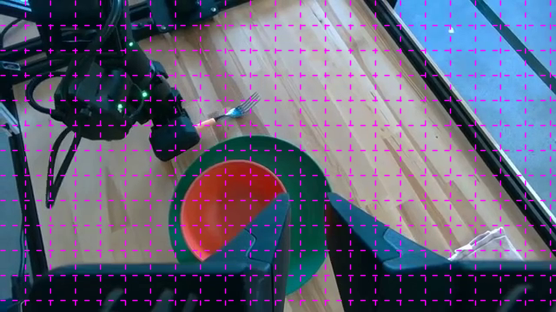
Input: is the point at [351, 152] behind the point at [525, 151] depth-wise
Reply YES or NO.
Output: NO
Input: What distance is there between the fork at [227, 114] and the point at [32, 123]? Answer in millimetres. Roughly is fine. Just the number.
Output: 365
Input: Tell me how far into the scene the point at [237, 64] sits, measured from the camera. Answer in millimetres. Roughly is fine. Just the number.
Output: 563
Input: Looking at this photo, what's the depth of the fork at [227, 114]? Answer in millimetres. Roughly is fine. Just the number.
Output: 523
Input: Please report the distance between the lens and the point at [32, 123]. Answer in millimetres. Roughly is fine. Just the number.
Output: 519
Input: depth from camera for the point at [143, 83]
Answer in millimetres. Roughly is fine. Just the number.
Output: 355
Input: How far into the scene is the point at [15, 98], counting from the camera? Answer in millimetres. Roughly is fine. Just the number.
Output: 537
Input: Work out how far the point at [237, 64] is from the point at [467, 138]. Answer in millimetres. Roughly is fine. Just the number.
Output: 458
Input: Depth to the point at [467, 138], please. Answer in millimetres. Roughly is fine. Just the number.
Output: 510
